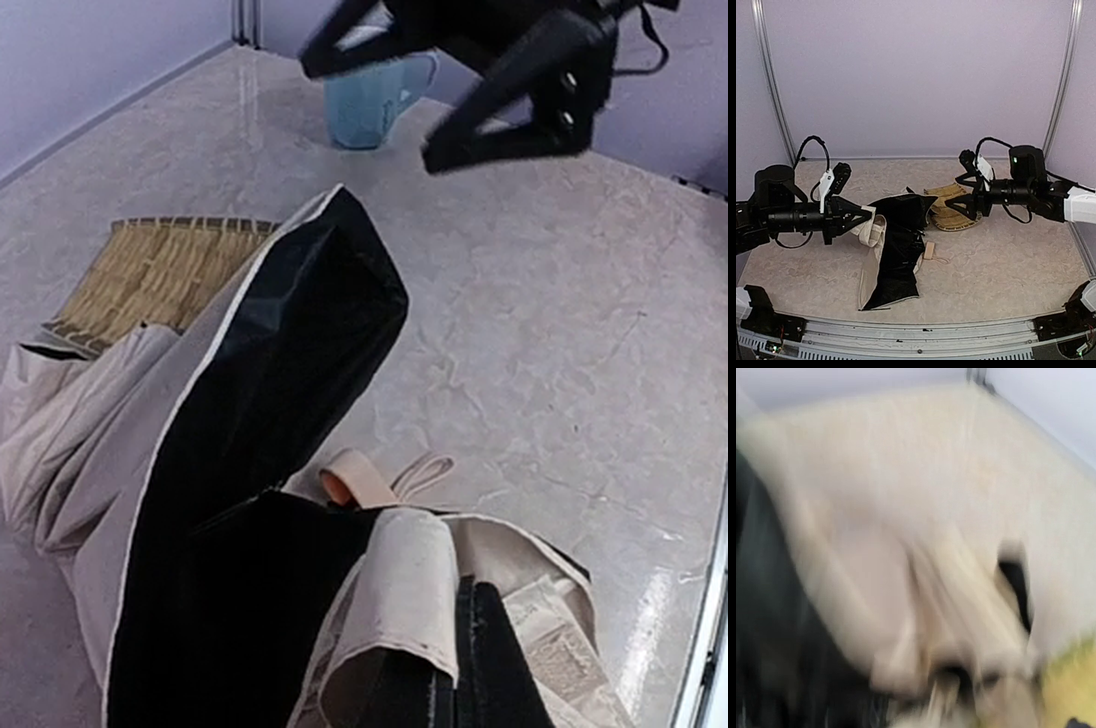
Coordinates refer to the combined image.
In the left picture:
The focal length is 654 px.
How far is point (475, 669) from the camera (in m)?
0.069
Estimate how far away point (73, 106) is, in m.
0.643
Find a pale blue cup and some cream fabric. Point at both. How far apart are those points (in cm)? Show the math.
Pale blue cup: pixel (373, 100), depth ≈ 61.7 cm
Cream fabric: pixel (405, 581), depth ≈ 8.3 cm
Offset in the image plane ≈ 22.9 cm
Depth offset = 61.7 − 8.3 = 53.4 cm
Distance = √(offset in the image plane² + depth offset²) = √(22.9² + 53.4²) = 58.1 cm
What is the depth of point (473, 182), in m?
0.644
